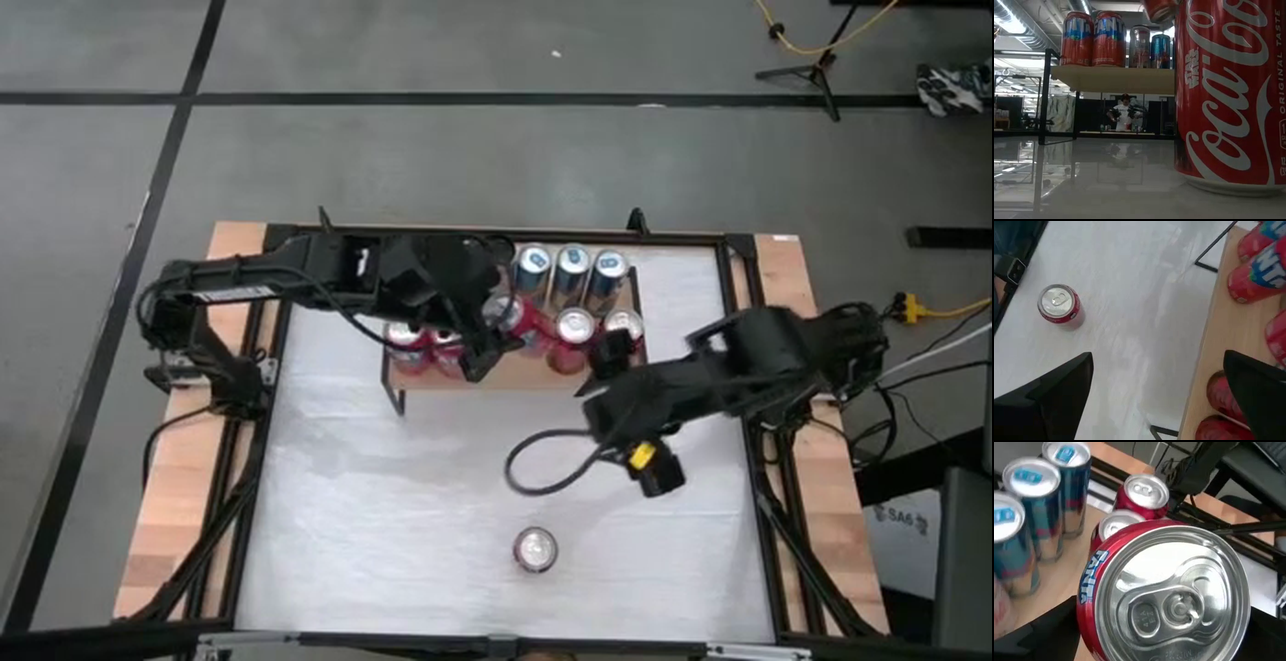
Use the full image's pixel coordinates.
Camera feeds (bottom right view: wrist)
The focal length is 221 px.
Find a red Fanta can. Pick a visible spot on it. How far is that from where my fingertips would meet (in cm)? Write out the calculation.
Where the fingertips would meet: at (1145, 604), depth ≈ 11.0 cm
Red Fanta can: at (1170, 598), depth ≈ 7.1 cm
Ahead = object depth − fingertip depth = 7.1 − 11.0 = -3.9 cm
Right of the fingertips ≈ 0.5 cm
Down from the fingertips ≈ -0.9 cm
Straight-line distance = √(ahead² + right² + down²) = √((-3.9)² + 0.5² + (-0.9)²) = 4.0 cm
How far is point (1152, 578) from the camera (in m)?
0.071
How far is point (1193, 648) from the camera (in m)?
0.071
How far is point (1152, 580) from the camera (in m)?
0.071
